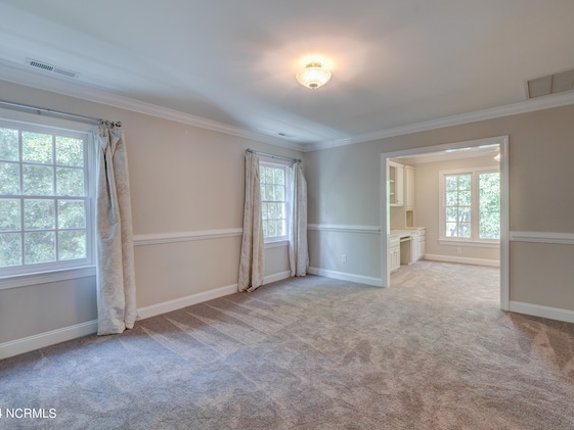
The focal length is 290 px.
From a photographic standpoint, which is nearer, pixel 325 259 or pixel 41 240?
pixel 41 240

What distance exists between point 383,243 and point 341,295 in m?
1.16

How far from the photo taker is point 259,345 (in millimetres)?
2765

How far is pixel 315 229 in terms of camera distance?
5617 millimetres

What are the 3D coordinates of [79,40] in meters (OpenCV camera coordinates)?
(-1.57, -1.33, 2.20)

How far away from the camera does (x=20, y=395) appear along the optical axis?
2078mm

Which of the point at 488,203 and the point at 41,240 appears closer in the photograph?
the point at 41,240

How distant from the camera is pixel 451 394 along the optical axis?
1986mm

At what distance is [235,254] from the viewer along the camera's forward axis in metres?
4.56

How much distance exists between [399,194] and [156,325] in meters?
5.54

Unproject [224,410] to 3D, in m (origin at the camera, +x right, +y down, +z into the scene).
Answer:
(-0.41, 1.29, 1.89)

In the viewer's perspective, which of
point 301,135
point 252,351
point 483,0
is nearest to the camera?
point 483,0

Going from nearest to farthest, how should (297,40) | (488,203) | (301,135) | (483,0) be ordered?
(483,0) < (297,40) < (301,135) < (488,203)

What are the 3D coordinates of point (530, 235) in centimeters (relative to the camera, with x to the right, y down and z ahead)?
(296, 25, 340)

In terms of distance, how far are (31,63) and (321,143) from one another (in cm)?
407

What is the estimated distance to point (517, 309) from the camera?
348cm

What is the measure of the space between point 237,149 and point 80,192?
2187mm

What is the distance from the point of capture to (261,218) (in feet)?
15.4

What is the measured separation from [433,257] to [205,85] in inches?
261

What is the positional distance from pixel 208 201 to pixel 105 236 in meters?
1.42

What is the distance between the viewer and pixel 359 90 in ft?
9.94

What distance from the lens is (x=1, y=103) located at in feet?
8.51

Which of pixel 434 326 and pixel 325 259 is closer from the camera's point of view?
pixel 434 326
